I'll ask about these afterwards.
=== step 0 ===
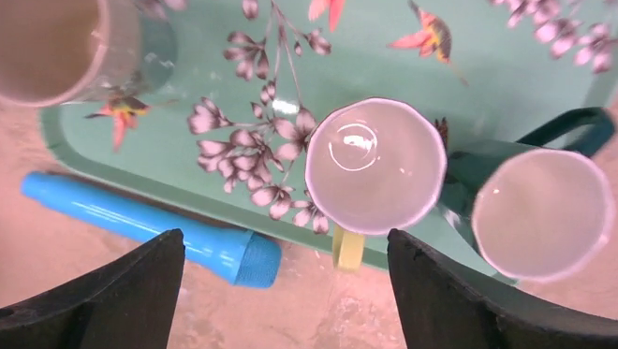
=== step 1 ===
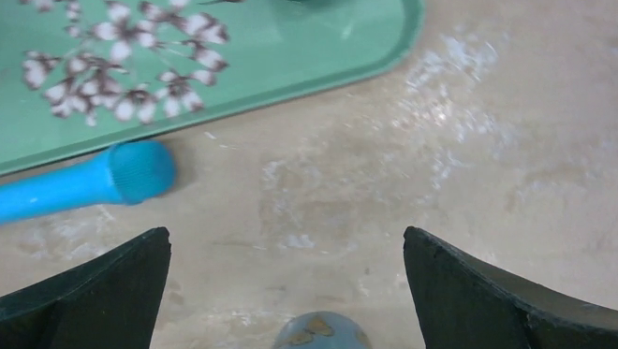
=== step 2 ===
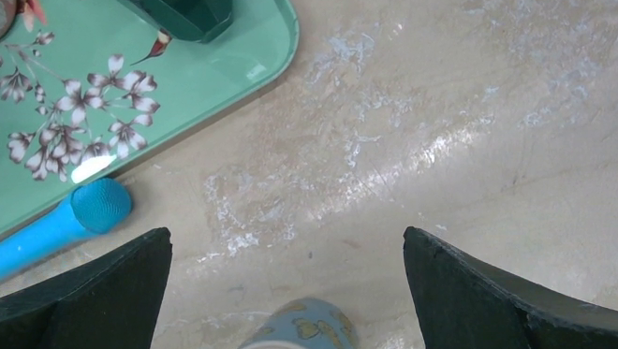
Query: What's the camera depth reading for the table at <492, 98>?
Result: 33.1 cm
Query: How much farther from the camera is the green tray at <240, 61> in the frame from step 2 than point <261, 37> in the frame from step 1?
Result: 5.2 cm
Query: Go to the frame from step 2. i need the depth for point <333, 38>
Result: 35.7 cm
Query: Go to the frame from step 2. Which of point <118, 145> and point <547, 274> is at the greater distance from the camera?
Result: Point <118, 145>
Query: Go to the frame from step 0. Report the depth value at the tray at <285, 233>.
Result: 36.4 cm
